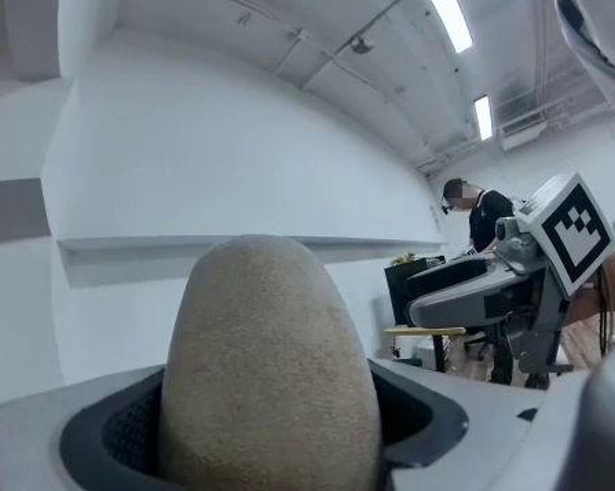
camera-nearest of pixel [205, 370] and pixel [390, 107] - pixel [205, 370]
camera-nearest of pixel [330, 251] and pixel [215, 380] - pixel [215, 380]
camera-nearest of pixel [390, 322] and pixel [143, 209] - pixel [143, 209]
